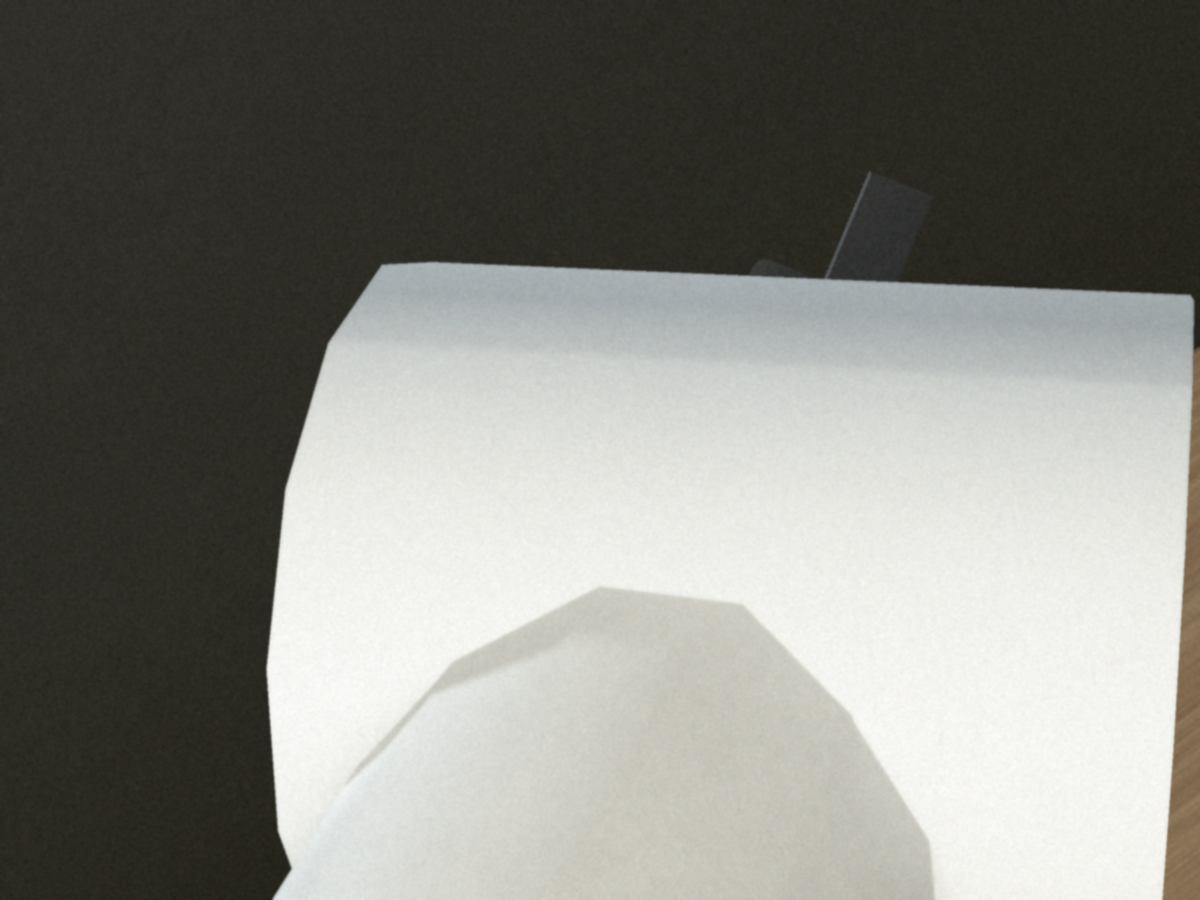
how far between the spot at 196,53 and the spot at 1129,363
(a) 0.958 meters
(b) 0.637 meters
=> b
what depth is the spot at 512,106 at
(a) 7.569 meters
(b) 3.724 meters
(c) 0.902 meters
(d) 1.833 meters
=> c
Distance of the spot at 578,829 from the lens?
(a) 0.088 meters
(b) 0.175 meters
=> b
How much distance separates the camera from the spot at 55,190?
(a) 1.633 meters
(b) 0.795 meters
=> b
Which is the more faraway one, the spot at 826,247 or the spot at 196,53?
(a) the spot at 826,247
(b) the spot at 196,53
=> a
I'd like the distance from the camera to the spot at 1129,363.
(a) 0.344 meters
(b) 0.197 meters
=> b
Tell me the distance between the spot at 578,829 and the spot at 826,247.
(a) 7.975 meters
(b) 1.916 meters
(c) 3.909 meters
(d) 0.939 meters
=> d
